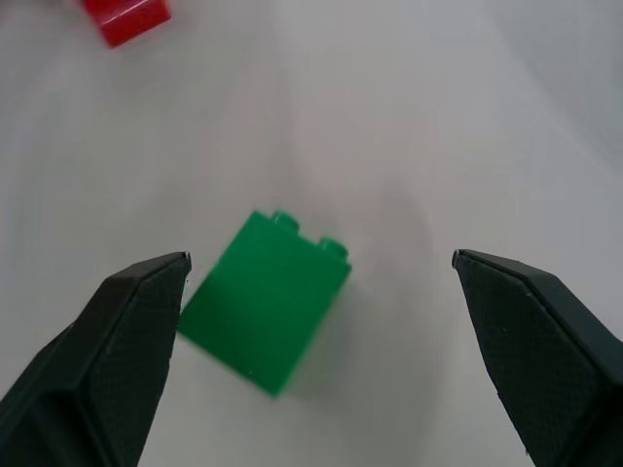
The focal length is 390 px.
Width of the green block please.
[A] 0.7 cm
[B] 6.5 cm
[C] 1.5 cm
[D] 3.2 cm
D
At what distance from the camera does the green block appear?
[A] 5.1 cm
[B] 37.8 cm
[C] 10.0 cm
[D] 19.4 cm
C
